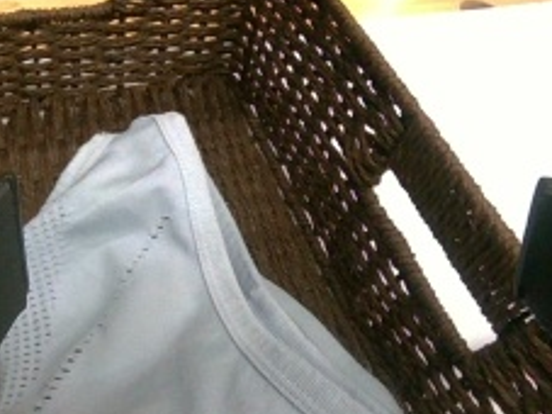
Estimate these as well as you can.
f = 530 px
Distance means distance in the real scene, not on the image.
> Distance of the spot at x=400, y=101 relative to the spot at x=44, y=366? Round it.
approx. 0.18 m
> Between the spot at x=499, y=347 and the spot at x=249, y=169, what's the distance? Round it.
approx. 0.17 m
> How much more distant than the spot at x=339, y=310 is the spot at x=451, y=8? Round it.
approx. 0.24 m
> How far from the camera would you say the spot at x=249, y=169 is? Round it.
approx. 0.32 m
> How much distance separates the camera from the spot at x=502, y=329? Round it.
approx. 0.20 m
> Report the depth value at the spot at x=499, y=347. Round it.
approx. 0.20 m
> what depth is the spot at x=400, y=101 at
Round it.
approx. 0.22 m
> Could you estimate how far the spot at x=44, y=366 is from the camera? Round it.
approx. 0.20 m
